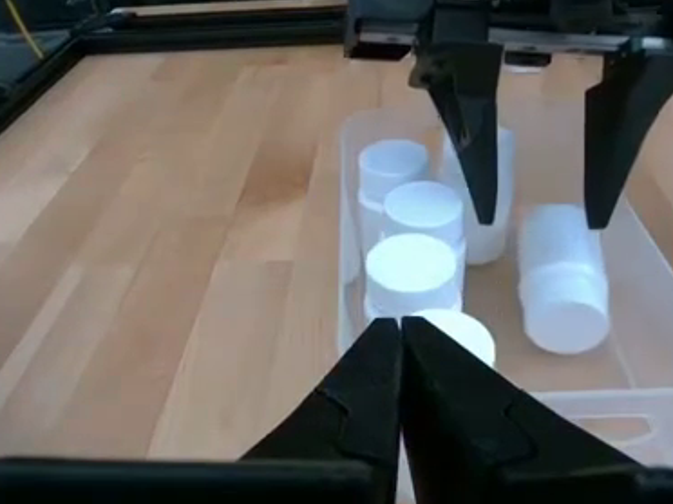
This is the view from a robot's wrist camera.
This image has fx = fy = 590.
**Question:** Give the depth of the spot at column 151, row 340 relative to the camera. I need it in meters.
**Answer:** 0.310 m

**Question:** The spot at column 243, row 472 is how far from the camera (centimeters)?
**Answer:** 3.6 cm

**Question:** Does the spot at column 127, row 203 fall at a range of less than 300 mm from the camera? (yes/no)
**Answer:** no

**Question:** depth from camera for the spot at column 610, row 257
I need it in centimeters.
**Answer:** 31.8 cm

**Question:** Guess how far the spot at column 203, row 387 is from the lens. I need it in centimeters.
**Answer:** 28.3 cm

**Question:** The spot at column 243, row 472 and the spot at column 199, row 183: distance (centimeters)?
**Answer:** 41.1 cm

